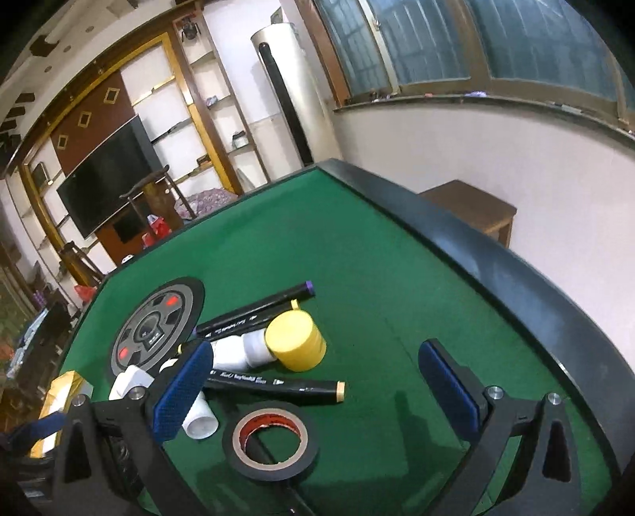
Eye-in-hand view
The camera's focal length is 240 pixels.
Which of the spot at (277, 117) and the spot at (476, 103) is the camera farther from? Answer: The spot at (277, 117)
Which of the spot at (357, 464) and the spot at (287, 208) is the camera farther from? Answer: The spot at (287, 208)
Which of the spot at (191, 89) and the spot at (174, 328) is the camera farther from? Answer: The spot at (191, 89)
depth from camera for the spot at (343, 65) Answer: 57 inches
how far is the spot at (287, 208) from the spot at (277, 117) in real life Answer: 76 inches
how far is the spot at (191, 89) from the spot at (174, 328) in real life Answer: 85 inches
